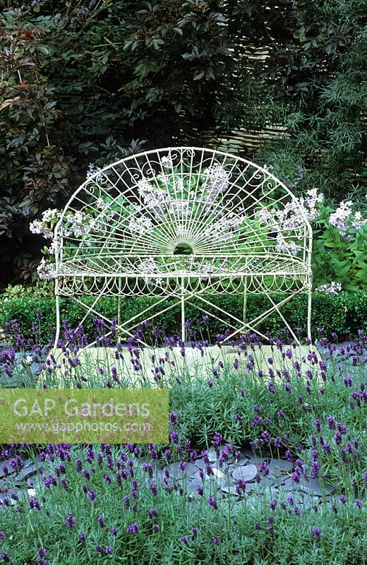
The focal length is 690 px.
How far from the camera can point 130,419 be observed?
8.64 feet

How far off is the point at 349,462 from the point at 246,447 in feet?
2.19

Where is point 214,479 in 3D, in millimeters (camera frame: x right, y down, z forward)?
(98, 630, 2217)

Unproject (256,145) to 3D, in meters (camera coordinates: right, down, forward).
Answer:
(0.67, -1.25, 6.31)

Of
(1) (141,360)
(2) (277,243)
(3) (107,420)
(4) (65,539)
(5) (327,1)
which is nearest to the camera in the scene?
(4) (65,539)

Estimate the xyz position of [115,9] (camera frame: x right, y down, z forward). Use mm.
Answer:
(-597, -2392, 6062)

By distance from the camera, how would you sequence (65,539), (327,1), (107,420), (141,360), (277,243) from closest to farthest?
(65,539) → (107,420) → (141,360) → (277,243) → (327,1)

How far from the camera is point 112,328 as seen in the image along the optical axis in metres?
2.98

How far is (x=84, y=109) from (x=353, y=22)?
2377 millimetres

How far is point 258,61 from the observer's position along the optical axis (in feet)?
20.1

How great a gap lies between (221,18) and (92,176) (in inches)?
68.1

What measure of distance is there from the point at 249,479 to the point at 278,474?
112 mm

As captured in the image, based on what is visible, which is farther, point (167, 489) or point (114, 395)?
point (114, 395)

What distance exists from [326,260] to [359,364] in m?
1.85

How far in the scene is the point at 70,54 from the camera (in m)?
5.77

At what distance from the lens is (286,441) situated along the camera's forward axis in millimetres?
2365

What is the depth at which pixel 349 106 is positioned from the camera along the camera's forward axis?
18.7 ft

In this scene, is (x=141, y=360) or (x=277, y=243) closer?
(x=141, y=360)

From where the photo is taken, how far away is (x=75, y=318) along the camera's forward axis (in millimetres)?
4523

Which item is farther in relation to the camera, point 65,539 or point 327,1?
point 327,1

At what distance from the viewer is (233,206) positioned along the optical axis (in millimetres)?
4379

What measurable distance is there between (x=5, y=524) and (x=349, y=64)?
4.92 metres

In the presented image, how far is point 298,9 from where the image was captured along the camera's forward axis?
550 cm
